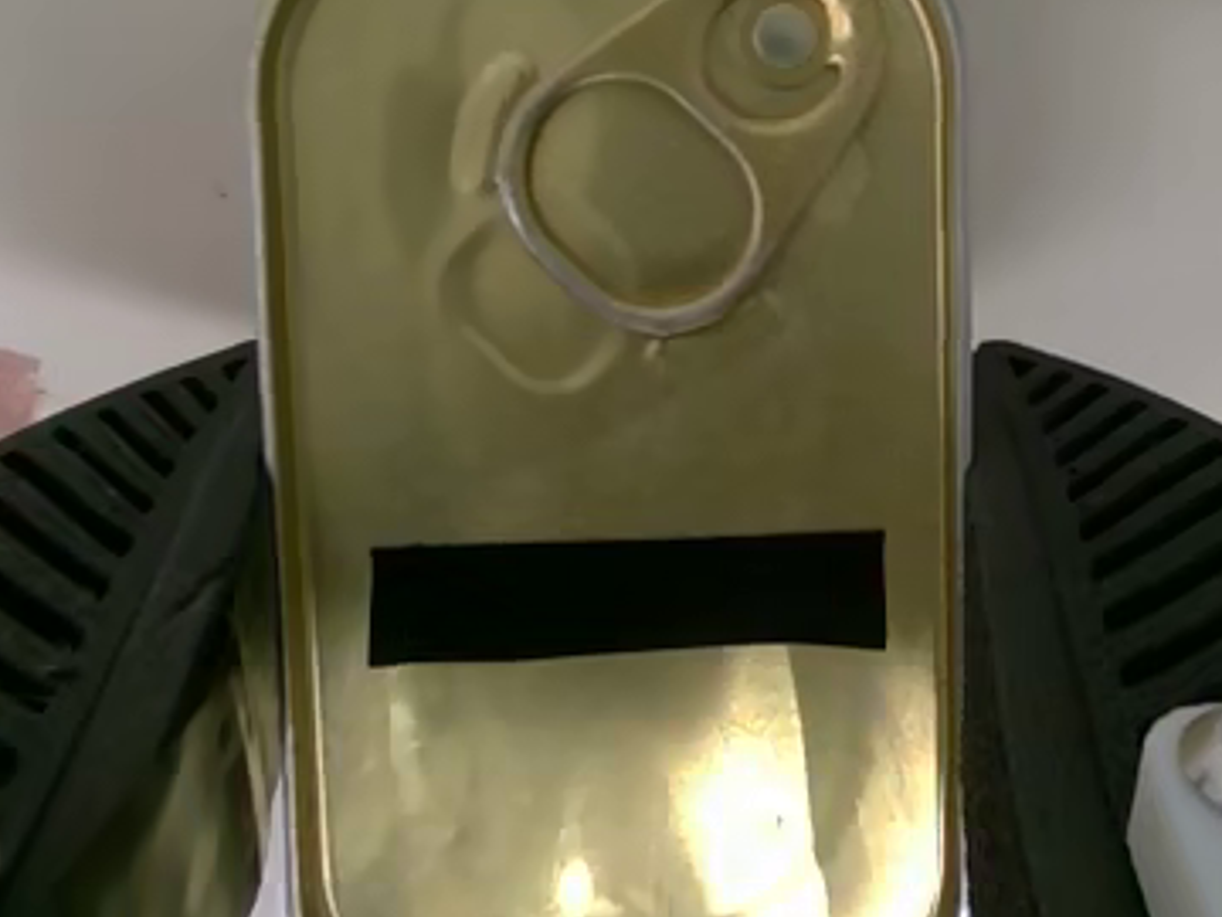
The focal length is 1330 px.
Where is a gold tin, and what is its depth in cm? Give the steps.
Pixel: (616, 453)
Opposite edges: (275, 489), (964, 470)
Size in pixels = √((964 - 275)² + (489 - 470)²) = 689 px
Actual size ≈ 5.6 cm
Depth = focal length × actual size / size in pixels = 1330 × 5.6 / 689 = 10.8 cm
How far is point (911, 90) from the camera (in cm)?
10.7
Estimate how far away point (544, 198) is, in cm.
10.6
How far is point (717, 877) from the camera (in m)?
0.107
